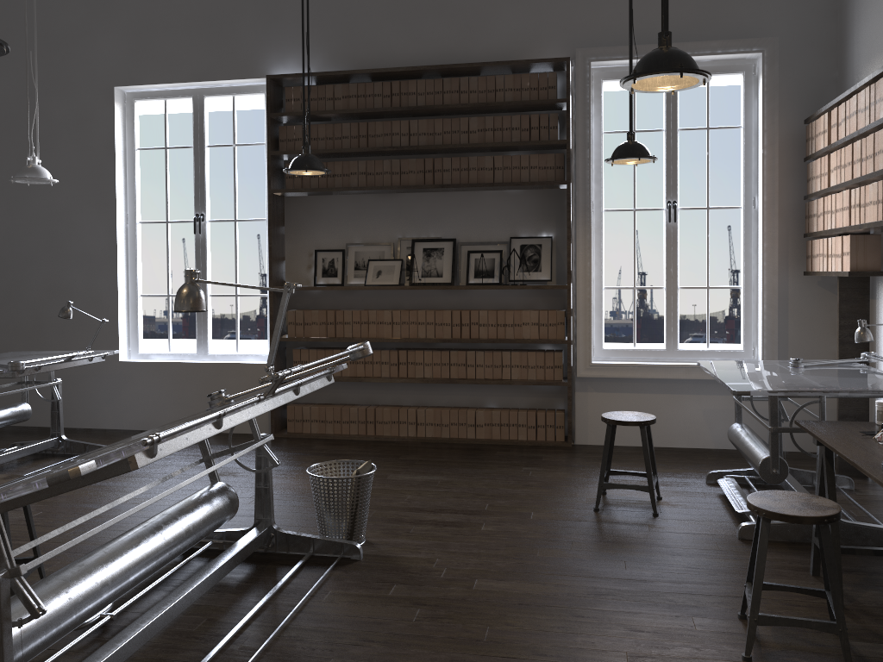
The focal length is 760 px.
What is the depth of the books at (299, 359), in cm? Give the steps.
Edge pixels: (295, 348), (295, 367)
True size ≈ 16.2 cm
Apparent size = 367 - 348 = 19 px
Depth = focal length × true size / apparent size = 760 × 16.2 / 19 = 648.0 cm
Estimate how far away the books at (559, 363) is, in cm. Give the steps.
Edge pixels: (558, 350), (558, 380)
True size ≈ 24.5 cm
Apparent size = 380 - 350 = 30 px
Depth = focal length × true size / apparent size = 760 × 24.5 / 30 = 620.7 cm
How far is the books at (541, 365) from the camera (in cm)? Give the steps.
Edge pixels: (540, 350), (540, 380)
True size ≈ 23.7 cm
Apparent size = 380 - 350 = 30 px
Depth = focal length × true size / apparent size = 760 × 23.7 / 30 = 600.4 cm
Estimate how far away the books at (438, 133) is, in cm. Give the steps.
Edge pixels: (438, 118), (438, 145)
True size ≈ 22.0 cm
Apparent size = 145 - 118 = 27 px
Depth = focal length × true size / apparent size = 760 × 22.0 / 27 = 619.3 cm
